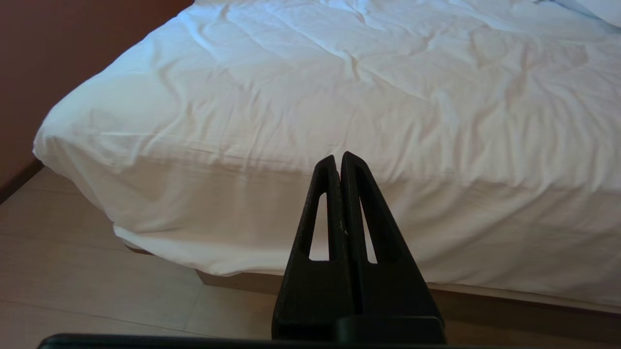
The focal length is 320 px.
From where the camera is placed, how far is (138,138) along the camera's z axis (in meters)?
0.511

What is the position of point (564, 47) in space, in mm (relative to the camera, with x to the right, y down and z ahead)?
(509, -261, 629)

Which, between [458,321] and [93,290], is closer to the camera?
[458,321]

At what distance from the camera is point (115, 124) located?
52.5 cm

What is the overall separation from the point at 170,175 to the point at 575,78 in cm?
69.9

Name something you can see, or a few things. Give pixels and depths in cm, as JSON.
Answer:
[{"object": "bed", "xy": [339, 87], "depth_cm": 53.6}]

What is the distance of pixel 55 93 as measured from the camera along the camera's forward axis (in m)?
1.332

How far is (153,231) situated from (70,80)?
1.199 meters

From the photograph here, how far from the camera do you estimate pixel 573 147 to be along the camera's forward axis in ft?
1.365

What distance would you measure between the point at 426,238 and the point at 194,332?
26.04 inches

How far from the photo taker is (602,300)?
49.0 cm

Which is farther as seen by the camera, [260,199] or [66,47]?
[66,47]

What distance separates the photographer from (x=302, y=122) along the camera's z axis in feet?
1.575

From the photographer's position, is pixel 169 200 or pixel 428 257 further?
pixel 169 200

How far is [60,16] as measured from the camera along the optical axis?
1.333 meters

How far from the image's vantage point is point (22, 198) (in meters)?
1.173

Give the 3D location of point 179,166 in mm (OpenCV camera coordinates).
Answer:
(-208, -19, 504)

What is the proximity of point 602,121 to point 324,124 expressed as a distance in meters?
0.391
